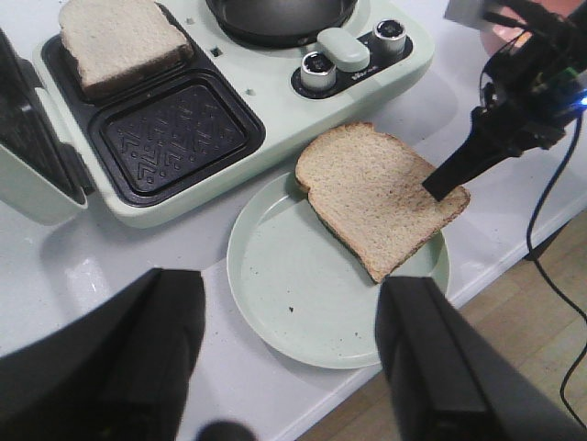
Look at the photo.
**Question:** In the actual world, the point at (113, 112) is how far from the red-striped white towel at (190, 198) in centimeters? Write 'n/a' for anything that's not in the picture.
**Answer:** n/a

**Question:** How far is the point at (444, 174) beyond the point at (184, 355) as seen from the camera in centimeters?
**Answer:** 26.5cm

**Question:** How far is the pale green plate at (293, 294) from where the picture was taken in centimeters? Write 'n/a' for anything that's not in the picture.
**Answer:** 38.1cm

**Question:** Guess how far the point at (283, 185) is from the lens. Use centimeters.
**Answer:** 42.6cm

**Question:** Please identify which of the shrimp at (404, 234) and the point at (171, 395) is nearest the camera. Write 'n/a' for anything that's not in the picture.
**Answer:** n/a

